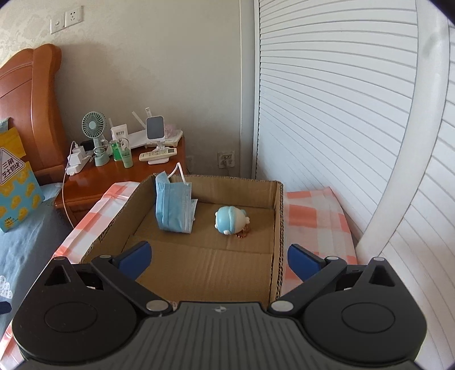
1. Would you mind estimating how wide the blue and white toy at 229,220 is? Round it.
That'd be about 0.06 m.
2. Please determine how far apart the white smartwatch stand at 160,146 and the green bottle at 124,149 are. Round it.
About 0.15 m.
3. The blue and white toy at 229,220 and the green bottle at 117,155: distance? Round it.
About 0.60 m apart.
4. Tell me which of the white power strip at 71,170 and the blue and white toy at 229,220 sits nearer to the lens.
The blue and white toy is nearer the lens.
